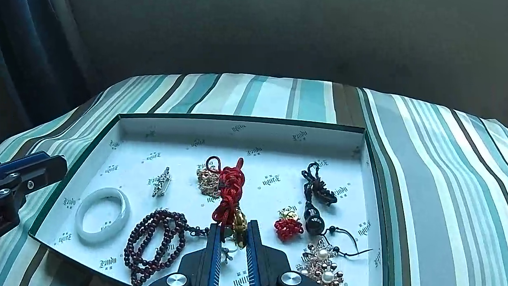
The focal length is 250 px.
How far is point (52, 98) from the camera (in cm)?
67.9
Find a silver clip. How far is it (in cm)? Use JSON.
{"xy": [161, 182], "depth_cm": 26.5}
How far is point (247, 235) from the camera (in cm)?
11.2
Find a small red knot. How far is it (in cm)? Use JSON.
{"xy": [289, 225], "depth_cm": 20.8}
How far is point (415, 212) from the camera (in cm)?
20.9
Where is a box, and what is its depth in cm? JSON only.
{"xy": [75, 177], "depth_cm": 26.6}
